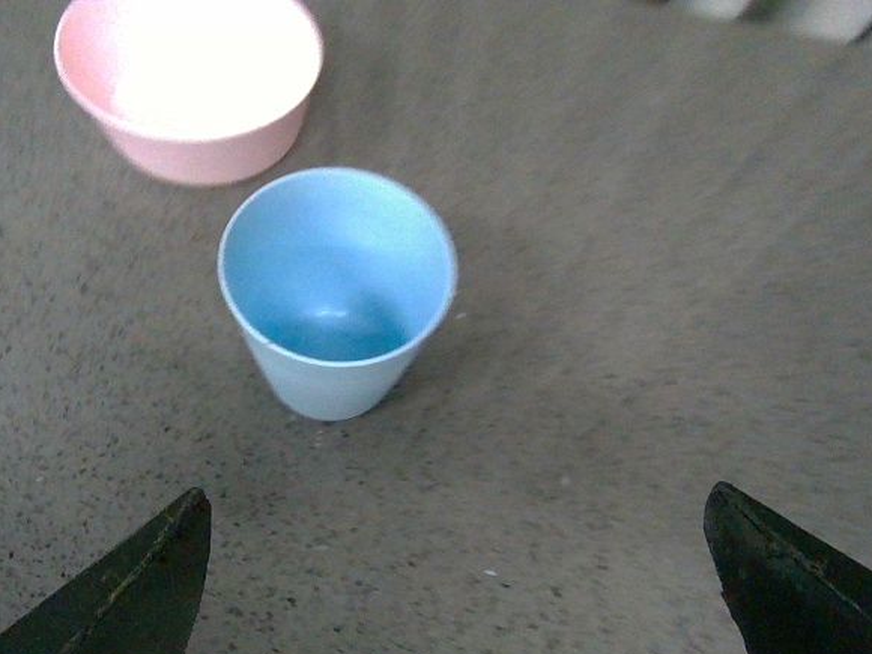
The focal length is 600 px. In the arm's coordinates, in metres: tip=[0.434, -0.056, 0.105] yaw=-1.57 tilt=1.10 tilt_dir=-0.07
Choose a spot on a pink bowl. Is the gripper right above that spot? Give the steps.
Pink bowl: pixel (197, 86)
Spot straight below the gripper: (366, 638)
Gap right in the image ≈ -0.112 m
Gap up in the image ≈ 0.273 m
Image right, in the arm's axes = (cos(yaw), sin(yaw)) = (cos(-1.57), sin(-1.57)) = (0.001, -1.000)
Image up, in the arm's axes = (-sin(yaw), cos(yaw)) = (1.000, 0.001)
Move = gap right · image right + gap up · image up = -0.112 · (0.001, -1.000) + 0.273 · (1.000, 0.001) = (0.273, 0.112) m
New position = tip + move = (0.434, -0.056) + (0.273, 0.112) = (0.707, 0.056) m
Length of the move = √(0.273² + 0.112²) = 0.295 m
Lined up (within 0.02 m)? 0.295 ≥ 0.02, so no
